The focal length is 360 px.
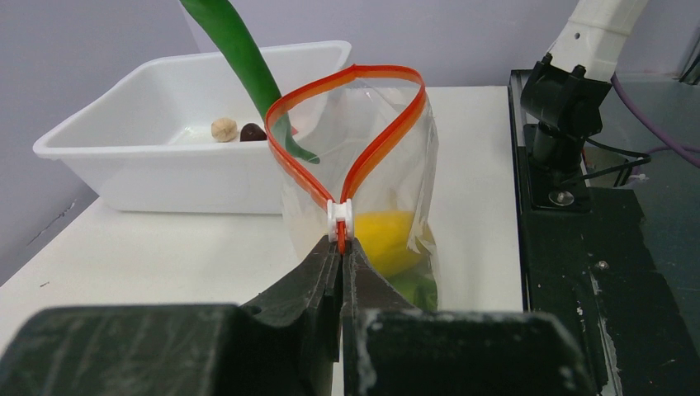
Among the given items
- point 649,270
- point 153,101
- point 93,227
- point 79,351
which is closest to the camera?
point 79,351

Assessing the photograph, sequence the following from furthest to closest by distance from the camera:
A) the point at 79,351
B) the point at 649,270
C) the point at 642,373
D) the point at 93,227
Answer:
the point at 93,227 > the point at 649,270 > the point at 642,373 > the point at 79,351

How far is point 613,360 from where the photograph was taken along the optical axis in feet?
1.061

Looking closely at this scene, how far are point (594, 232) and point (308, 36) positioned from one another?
688 mm

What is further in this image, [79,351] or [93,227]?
[93,227]

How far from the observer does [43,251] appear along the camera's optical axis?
550mm

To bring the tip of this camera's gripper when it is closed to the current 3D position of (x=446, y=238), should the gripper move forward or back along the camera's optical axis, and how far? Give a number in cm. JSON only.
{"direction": "forward", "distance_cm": 30.8}

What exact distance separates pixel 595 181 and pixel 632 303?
191 mm

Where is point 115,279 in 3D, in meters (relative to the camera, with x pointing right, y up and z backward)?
(-0.328, -0.106, -0.486)

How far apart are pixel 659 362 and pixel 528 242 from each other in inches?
6.36

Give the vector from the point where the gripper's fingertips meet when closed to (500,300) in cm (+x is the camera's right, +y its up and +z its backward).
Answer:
(16.3, -9.0, -23.7)

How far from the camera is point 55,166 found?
0.615 m

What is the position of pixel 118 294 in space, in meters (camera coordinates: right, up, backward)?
(-0.310, -0.122, -0.464)

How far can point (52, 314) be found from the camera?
0.111 ft

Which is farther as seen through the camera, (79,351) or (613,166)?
(613,166)

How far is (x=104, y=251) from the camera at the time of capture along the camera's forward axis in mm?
530

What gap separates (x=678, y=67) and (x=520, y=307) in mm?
607

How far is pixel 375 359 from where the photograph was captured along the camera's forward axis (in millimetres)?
31

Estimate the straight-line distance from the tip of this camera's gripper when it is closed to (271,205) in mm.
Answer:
376

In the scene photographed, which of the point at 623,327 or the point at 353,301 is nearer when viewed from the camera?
the point at 353,301

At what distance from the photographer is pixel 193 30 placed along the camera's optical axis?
2.906ft

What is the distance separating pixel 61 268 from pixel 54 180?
19.0cm

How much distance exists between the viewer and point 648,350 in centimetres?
32.5

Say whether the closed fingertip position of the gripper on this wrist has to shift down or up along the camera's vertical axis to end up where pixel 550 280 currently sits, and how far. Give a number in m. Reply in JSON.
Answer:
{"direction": "down", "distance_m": 0.069}

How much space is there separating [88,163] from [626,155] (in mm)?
762

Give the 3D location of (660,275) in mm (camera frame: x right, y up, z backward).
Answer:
(324, -78, -375)

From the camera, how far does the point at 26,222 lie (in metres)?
0.576
